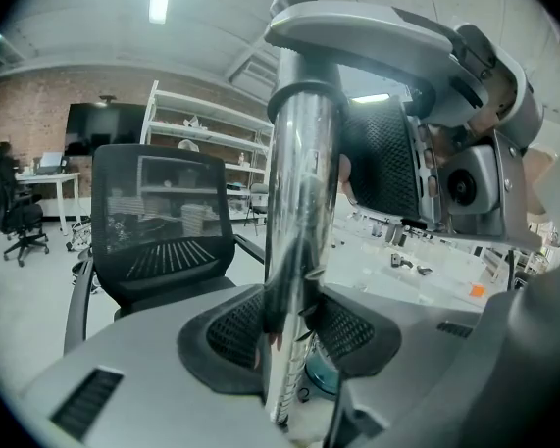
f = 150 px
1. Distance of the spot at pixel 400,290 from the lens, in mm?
1066 mm.
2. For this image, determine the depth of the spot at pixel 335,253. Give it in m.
2.388 m.
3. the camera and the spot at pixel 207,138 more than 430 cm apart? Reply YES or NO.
NO.
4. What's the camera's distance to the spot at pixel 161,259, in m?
0.445 m.
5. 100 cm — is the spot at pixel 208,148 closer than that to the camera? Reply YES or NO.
NO.
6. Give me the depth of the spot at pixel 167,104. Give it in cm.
163.2 cm.
